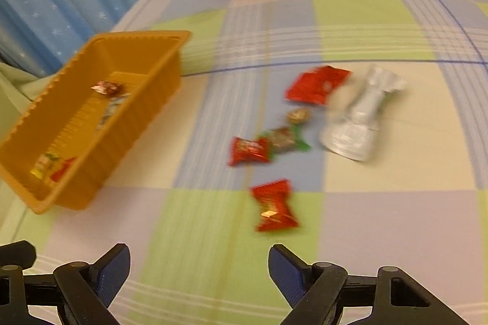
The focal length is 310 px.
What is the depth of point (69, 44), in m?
1.065
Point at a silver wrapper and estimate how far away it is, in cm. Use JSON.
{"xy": [351, 138], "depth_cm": 25.3}
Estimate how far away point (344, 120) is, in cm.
26.1
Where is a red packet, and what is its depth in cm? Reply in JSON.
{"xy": [276, 215], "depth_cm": 23.4}
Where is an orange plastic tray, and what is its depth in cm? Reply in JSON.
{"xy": [60, 123], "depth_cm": 44.3}
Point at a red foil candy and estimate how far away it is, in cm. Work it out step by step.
Pixel: (244, 150)
Opposite edges: (231, 151), (270, 151)
Apparent size = 270 - 231 = 39 px
Actual size ≈ 3.8 cm
Depth = focal length * actual size / apparent size = 310 * 3.8 / 39 = 30.2 cm
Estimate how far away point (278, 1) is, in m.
0.434
